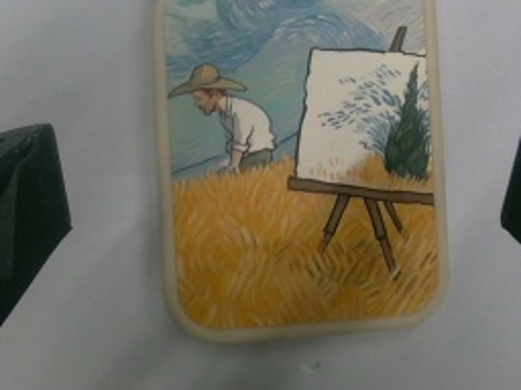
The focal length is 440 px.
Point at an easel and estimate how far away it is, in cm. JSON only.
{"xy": [373, 196], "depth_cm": 12.1}
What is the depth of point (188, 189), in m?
0.12
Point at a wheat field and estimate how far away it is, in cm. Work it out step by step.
Pixel: (259, 281)
Edges: (176, 250), (434, 231)
Size in pixels = √((434 − 176)² + (250 − 231)²) = 259 px
Actual size ≈ 7.1 cm
Depth = focal length × actual size ÷ size in pixels = 440 × 7.1 ÷ 259 = 12.1 cm
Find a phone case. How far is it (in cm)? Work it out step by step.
Pixel: (298, 118)
Edges: (159, 133), (438, 120)
Size in pixels = √((438 − 159)² + (133 − 120)²) = 279 px
Actual size ≈ 7.7 cm
Depth = focal length × actual size ÷ size in pixels = 440 × 7.7 ÷ 279 = 12.1 cm
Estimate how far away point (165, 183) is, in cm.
11.7
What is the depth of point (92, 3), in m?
0.13
